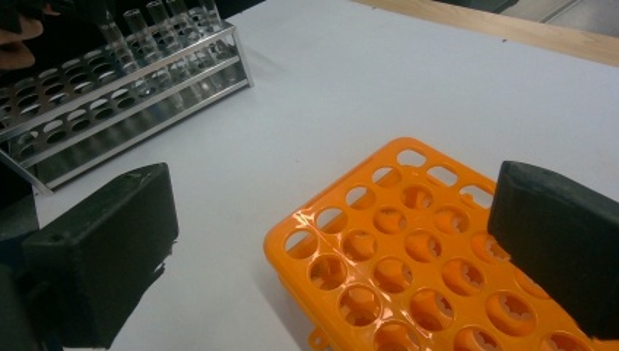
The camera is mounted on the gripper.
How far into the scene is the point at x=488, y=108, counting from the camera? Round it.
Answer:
29 centimetres or so.
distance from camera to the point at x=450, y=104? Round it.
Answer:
30 centimetres.
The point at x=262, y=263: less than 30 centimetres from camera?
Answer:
Yes.
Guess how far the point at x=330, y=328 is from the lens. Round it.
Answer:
I'd estimate 14 centimetres.
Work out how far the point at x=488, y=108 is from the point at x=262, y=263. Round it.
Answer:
My estimate is 24 centimetres.
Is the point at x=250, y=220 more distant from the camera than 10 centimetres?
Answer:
Yes.
